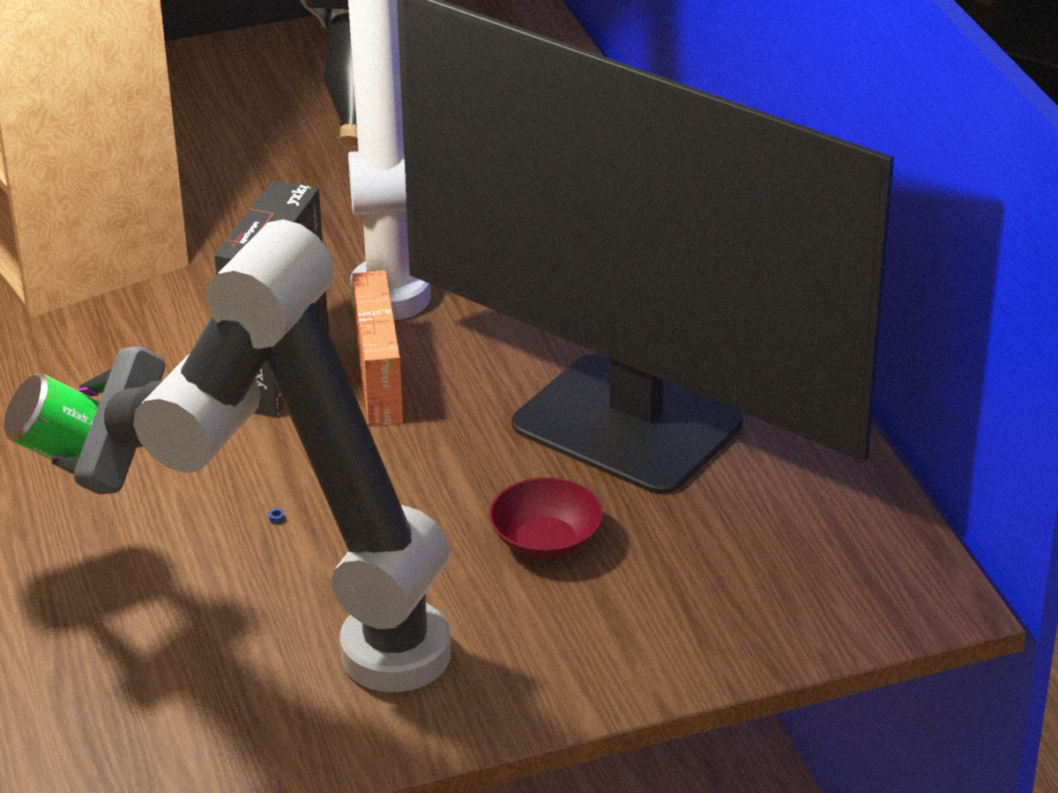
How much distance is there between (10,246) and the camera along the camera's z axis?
10.508 feet

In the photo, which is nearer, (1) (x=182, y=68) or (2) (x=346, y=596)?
(2) (x=346, y=596)

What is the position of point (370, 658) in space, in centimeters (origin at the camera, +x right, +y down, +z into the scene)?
(-15.6, 25.8, 257.7)

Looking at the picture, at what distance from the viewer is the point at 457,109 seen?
2826mm

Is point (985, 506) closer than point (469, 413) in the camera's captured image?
Yes

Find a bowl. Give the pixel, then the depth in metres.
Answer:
[545,516], 2.794 metres

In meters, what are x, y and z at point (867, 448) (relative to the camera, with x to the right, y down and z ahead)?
(0.351, 0.054, 2.723)

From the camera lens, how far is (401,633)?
8.427 feet

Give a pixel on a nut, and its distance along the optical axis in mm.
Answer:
(276, 516), 2793 mm

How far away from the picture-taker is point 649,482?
2.83m

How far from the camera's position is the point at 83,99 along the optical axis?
9.785 ft

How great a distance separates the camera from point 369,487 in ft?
8.15

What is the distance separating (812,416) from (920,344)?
0.479 feet

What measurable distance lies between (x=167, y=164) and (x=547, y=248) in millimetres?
519

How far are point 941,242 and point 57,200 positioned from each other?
1034 mm

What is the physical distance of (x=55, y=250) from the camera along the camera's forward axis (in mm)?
3072

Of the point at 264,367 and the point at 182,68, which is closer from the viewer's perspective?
the point at 264,367

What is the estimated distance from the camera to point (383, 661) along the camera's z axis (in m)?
2.57

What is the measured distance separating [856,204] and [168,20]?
1.37m
